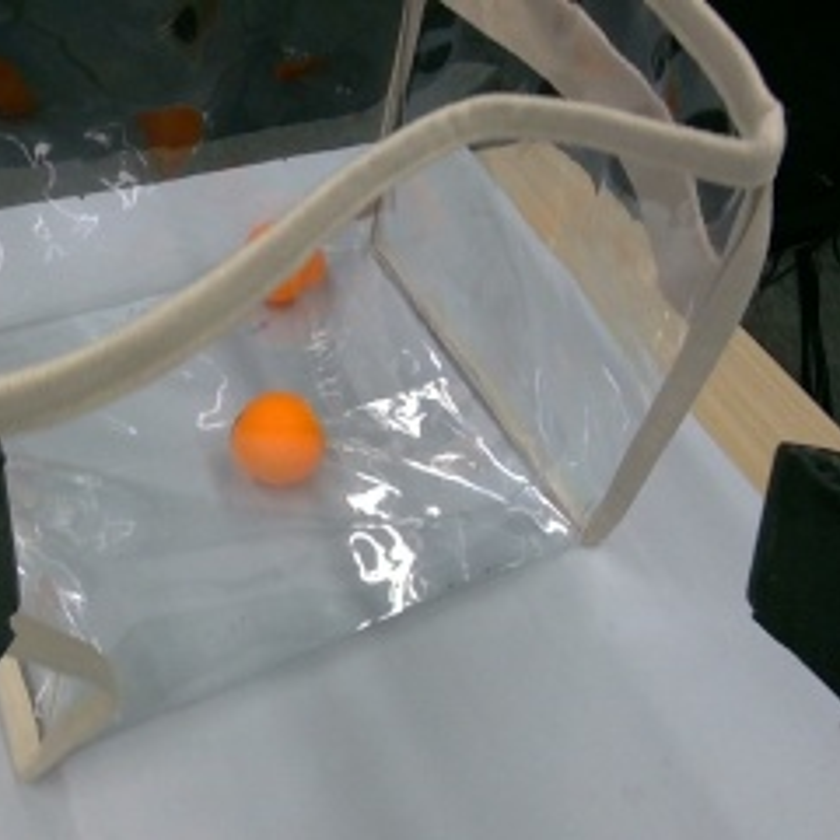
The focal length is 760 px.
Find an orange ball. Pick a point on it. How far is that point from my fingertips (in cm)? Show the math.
Where the fingertips would meet: pixel (377, 463), depth ≈ 11.2 cm
Orange ball: pixel (274, 428), depth ≈ 32.1 cm
Ahead = object depth − fingertip depth = 32.1 − 11.2 = 20.9 cm
Right of the fingertips ≈ -2.7 cm
Down from the fingertips ≈ -0.2 cm
Straight-line distance = √(ahead² + right² + down²) = √(20.9² + (-2.7)² + (-0.2)²) = 21.1 cm
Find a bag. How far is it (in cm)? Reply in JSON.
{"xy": [75, 169], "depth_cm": 35.2}
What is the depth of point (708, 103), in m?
0.189
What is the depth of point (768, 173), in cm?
16.0
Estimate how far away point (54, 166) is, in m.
0.343
